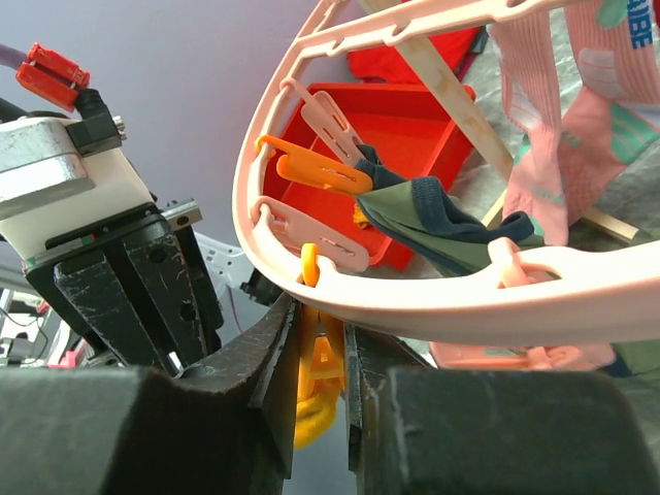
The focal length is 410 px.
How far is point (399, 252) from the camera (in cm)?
58.8
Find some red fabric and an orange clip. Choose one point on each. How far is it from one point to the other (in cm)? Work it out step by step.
Red fabric: at (382, 62), depth ~ 79.4 cm
Orange clip: at (317, 174), depth ~ 20.6 cm
Offset in the image plane ~ 33.9 cm
Depth offset = 79.4 - 20.6 = 58.8 cm
Straight-line distance = sqrt(offset in the image plane**2 + depth offset**2) = sqrt(33.9**2 + 58.8**2) = 67.9 cm
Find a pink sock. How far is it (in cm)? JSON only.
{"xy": [611, 123], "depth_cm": 37.0}
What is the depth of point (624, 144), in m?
0.378
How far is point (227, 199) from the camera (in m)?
0.898
